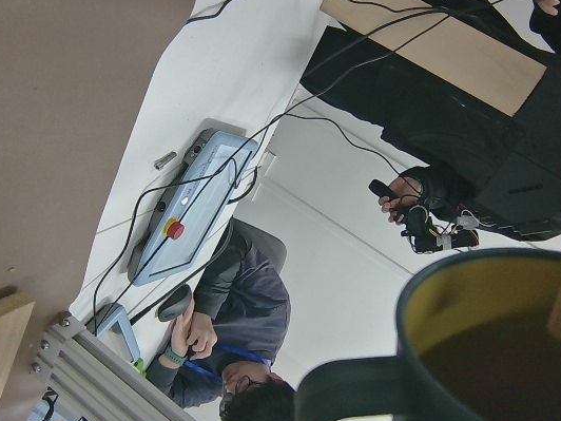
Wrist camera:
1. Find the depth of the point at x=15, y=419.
It's about 20.5in away.
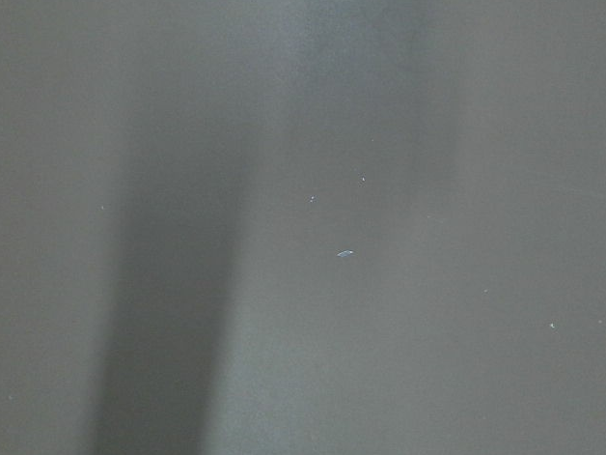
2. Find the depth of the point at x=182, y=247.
It's about 14.6in away.
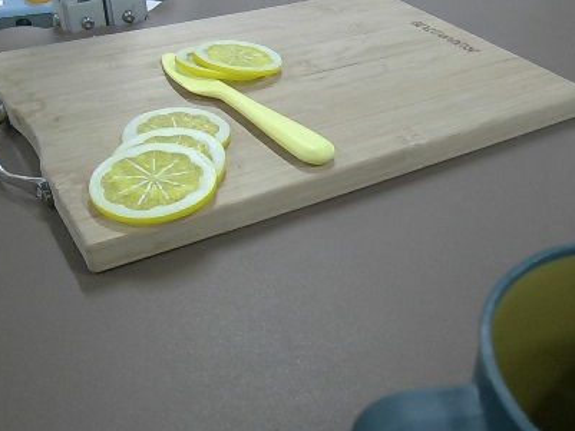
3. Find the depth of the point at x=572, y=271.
It's about 6.3in away.
